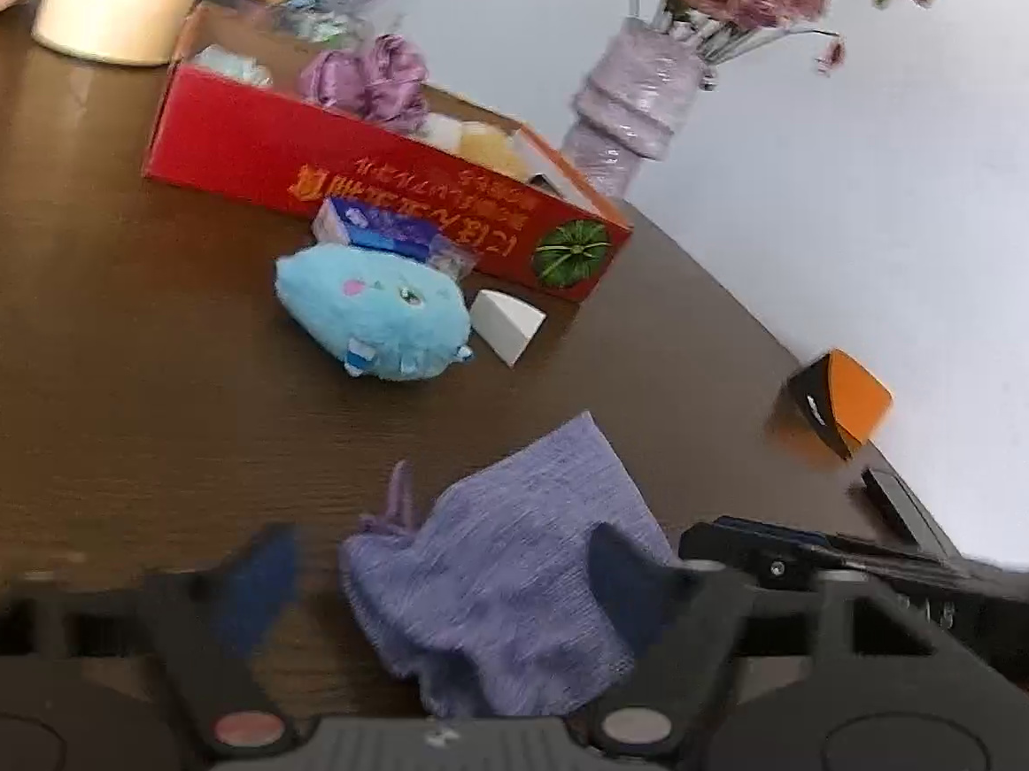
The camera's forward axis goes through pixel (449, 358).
Q: Taking the camera as the origin, where is the blue plush toy? Express it as x, y, z in metres along x right, y down, z forward.
A: (-0.022, -0.022, 0.274)
Q: Where would the vase be in the camera's coordinate system (x right, y down, z forward)? Give x, y, z in metres.
A: (0.224, -0.326, 0.718)
